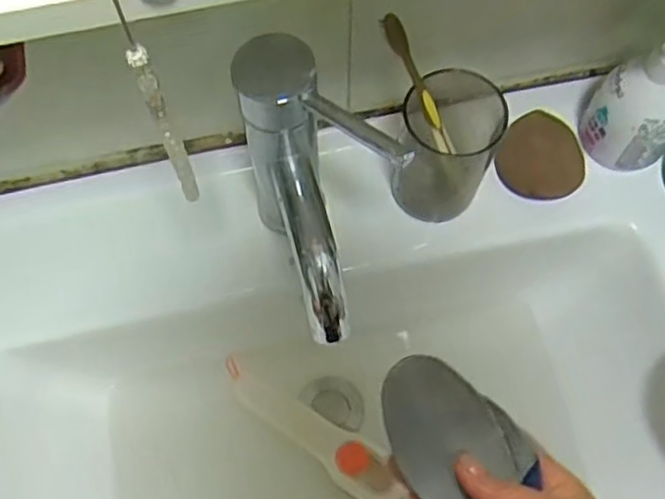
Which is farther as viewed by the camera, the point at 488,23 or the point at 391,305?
the point at 391,305

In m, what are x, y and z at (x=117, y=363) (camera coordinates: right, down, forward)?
(-0.180, 0.096, 0.584)

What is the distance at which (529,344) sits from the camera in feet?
2.042

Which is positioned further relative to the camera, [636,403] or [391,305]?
[391,305]

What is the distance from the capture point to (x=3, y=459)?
51.0 cm

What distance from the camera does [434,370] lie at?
1.372 ft

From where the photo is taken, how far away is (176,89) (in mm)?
545

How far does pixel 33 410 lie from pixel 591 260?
45.7cm

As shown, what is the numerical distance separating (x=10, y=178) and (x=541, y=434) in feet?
1.605

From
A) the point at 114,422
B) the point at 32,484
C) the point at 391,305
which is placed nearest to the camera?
the point at 32,484

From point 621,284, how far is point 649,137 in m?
0.119

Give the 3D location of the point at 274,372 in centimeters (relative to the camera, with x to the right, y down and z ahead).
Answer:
(-5.1, 10.8, 61.6)

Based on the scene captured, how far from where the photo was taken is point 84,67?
514 millimetres

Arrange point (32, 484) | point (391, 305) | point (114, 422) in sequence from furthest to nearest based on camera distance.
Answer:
point (391, 305) > point (114, 422) > point (32, 484)

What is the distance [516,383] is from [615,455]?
0.096m

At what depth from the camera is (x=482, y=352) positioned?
64.1 cm

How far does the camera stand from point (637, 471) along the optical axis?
562 mm

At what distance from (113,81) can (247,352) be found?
253 mm

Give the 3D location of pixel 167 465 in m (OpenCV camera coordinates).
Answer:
(-0.136, 0.178, 0.578)

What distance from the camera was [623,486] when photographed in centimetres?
57.0

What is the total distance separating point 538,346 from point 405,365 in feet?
0.790

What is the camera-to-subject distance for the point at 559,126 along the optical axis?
56.4 centimetres
